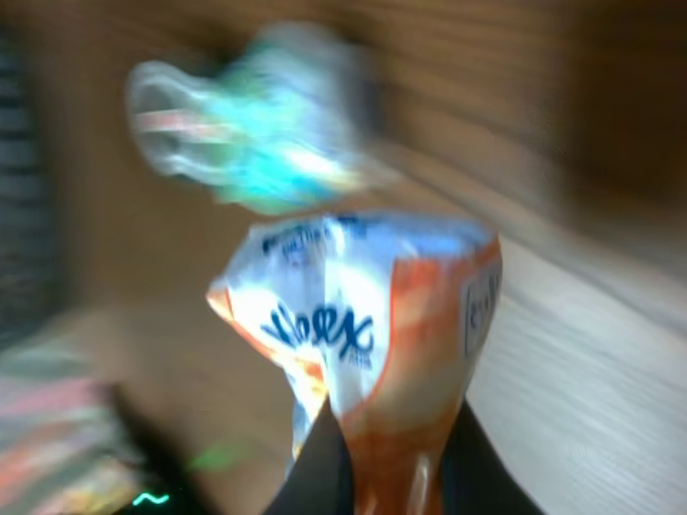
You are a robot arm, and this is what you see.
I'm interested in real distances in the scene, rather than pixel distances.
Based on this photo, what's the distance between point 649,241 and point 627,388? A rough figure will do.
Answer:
52 mm
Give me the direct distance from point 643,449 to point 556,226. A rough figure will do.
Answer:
82 mm
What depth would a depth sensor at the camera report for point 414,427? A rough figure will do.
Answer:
72 mm
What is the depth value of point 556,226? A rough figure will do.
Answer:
159 mm
